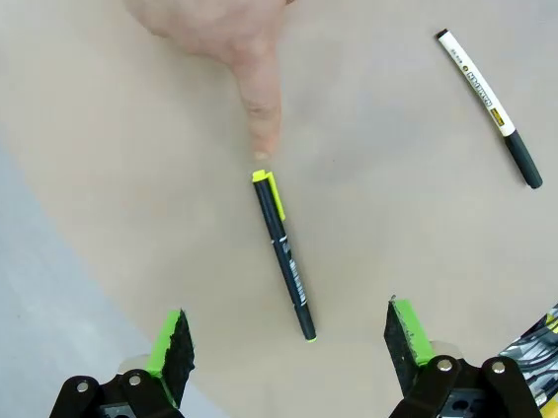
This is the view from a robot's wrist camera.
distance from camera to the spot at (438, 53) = 21.6 centimetres.
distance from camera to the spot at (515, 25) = 20.7 centimetres.
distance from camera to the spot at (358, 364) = 27.5 centimetres.
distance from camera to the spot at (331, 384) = 28.1 centimetres.
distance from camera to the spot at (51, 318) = 93.7 centimetres.
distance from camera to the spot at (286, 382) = 28.0 centimetres.
